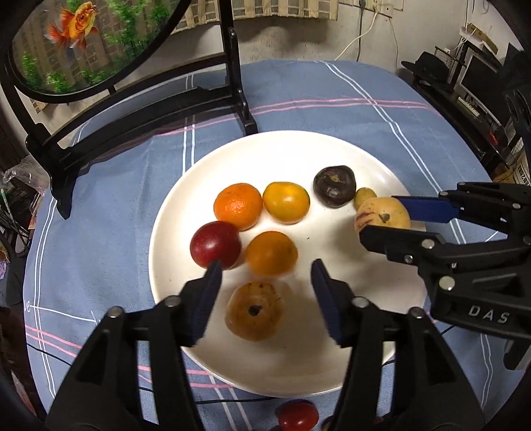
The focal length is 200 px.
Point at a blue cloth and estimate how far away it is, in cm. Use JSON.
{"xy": [120, 196], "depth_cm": 21.8}
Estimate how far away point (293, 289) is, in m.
0.162
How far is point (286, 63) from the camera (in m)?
0.362
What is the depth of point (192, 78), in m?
0.359
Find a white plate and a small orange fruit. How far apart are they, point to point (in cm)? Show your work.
White plate: at (301, 361), depth ~ 12.3 cm
Small orange fruit: at (238, 204), depth ~ 16.7 cm
Difference across the image ~ 13.1 cm
Depth difference = 16.7 - 12.3 = 4.4 cm
Straight-line distance = sqrt(difference across the image**2 + depth difference**2) = sqrt(13.1**2 + 4.4**2) = 13.8 cm
